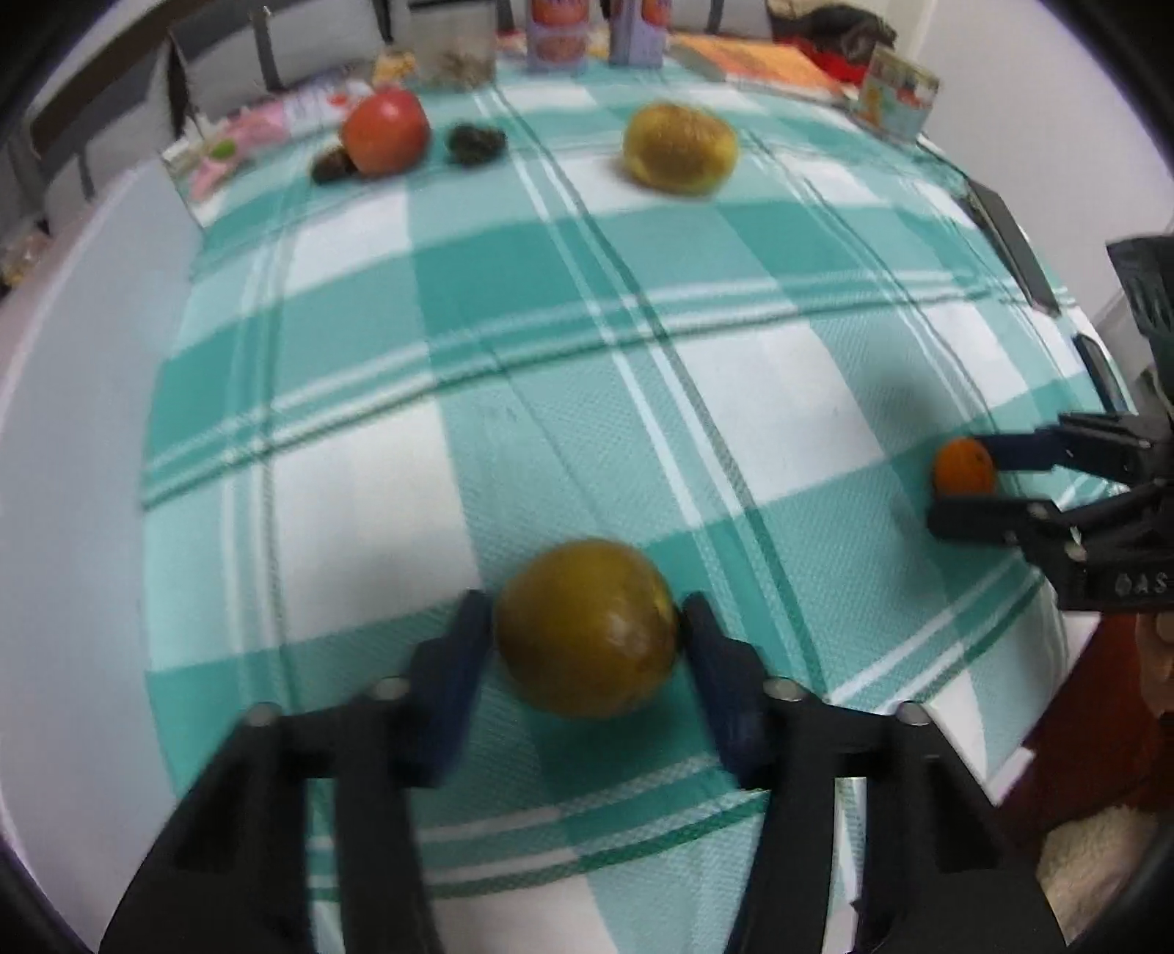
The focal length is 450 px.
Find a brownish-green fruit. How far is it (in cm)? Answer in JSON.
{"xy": [585, 628], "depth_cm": 9.5}
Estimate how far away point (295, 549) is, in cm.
14.1
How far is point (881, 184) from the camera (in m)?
0.26
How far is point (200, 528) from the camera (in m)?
0.14
